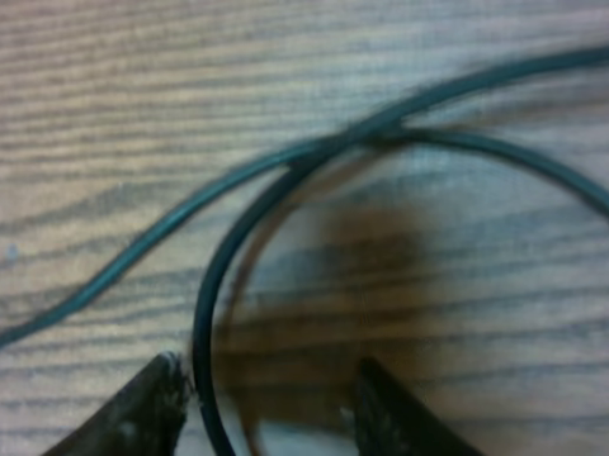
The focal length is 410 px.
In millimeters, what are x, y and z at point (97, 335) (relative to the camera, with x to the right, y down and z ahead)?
(-57, 30, 110)

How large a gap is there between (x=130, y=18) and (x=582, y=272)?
0.130 meters

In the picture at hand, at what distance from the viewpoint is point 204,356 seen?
10.4cm

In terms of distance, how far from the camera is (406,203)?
100mm

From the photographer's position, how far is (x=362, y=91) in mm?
102

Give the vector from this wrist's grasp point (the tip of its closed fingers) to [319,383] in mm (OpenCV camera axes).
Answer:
(10, 4, 7)

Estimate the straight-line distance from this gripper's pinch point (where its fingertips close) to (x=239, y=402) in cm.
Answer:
1.7

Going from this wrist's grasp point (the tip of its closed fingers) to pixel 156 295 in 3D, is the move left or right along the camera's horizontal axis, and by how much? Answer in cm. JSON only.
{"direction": "left", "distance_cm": 3.3}

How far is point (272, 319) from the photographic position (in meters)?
0.103

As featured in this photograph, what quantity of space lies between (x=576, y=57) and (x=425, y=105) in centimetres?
3.4

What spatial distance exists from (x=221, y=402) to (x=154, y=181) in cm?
6.1

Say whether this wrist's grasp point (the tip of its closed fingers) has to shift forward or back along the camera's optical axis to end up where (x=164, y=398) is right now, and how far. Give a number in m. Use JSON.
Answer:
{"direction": "back", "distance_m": 0.020}

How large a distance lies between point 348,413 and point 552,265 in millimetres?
58

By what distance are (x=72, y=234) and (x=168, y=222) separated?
0.030m

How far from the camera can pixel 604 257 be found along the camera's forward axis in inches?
3.69

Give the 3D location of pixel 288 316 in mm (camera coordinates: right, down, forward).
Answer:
(-4, 22, 103)

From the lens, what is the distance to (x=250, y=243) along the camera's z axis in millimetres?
105

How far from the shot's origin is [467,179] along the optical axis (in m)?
0.098

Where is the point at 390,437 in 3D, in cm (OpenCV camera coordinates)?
(1.4, 3.4, 6.8)

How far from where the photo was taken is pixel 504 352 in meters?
0.096

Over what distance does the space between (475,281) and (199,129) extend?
0.078 metres

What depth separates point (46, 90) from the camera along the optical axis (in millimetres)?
114
